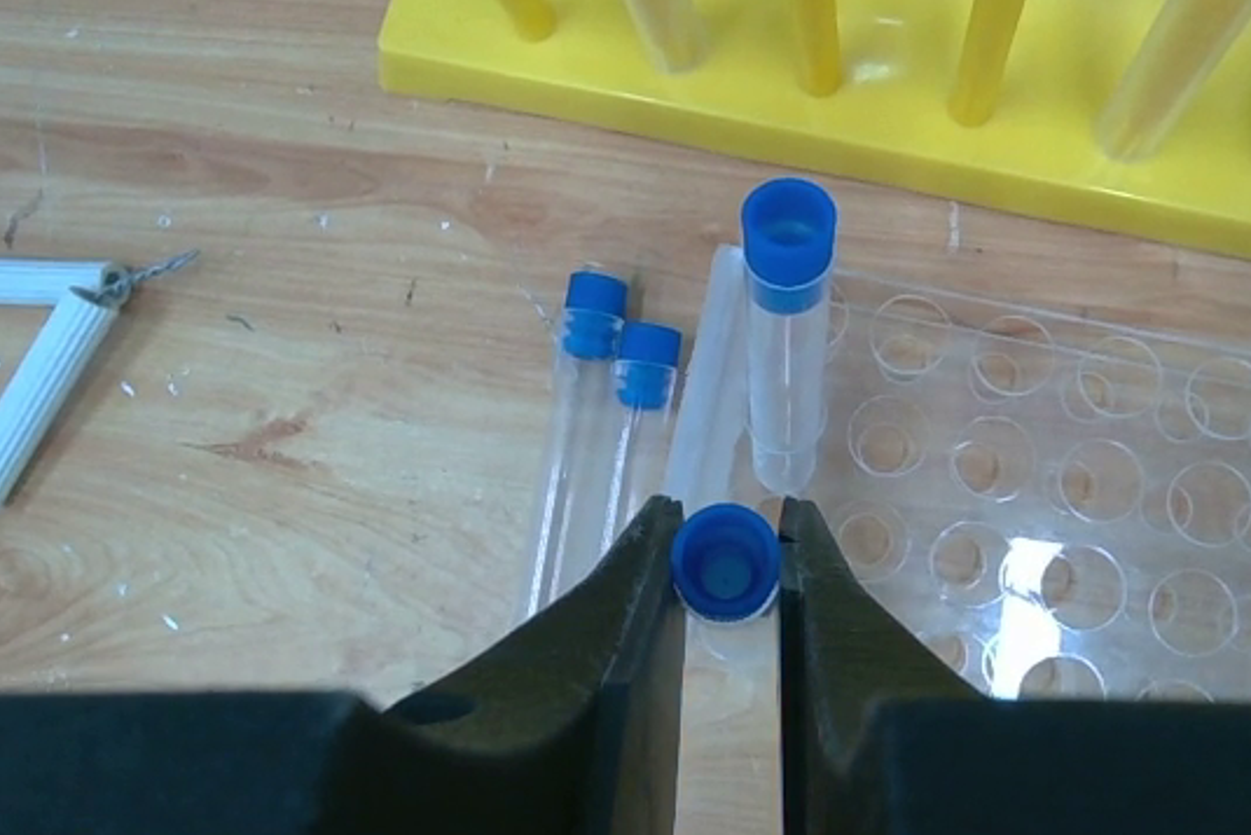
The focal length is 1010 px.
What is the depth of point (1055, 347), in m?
0.212
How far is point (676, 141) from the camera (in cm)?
22.5
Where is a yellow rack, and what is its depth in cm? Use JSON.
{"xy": [917, 99], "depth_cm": 20.9}
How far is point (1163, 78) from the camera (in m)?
0.171
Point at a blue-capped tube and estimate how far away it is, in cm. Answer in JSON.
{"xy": [726, 562], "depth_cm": 12.2}
